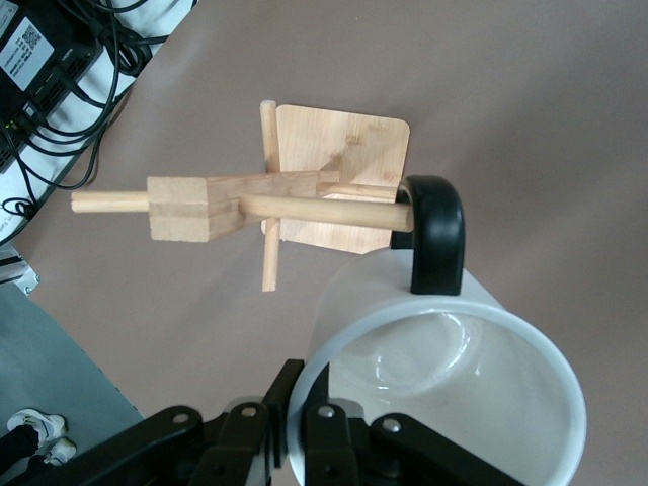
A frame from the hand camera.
Q: What's the camera depth reading for the point at (258, 137) (cm)? Roughly is fine.
A: 49
Q: Which sits further from the lens, the point at (157, 166) or the point at (514, 178)?
A: point at (157, 166)
Q: So how far away from us is the point at (30, 69) in this picture (cm)? Roughly is fine.
A: 51
Q: How far off is the point at (514, 178) from the point at (258, 137) (cm)? Roughly is fine.
A: 31
Q: is the point at (587, 65) behind the point at (126, 340) depth-wise
A: nope
